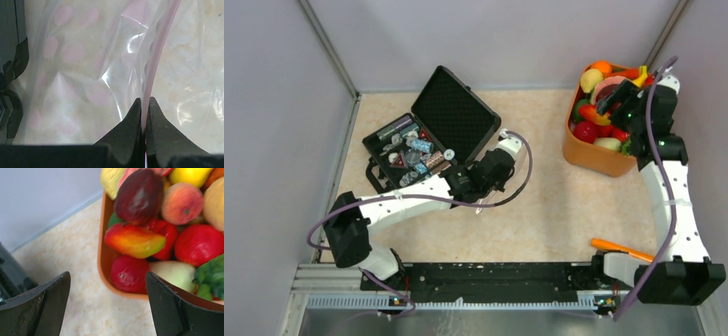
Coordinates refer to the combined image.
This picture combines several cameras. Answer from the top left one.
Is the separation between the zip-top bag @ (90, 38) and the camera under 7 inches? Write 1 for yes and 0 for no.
0
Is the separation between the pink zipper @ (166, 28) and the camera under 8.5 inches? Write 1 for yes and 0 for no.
0
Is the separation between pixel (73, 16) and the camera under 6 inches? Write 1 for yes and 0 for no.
0
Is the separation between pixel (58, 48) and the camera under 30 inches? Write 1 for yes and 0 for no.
1
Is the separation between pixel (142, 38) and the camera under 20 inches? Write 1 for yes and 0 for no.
1
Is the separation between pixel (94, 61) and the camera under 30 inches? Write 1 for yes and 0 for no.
1
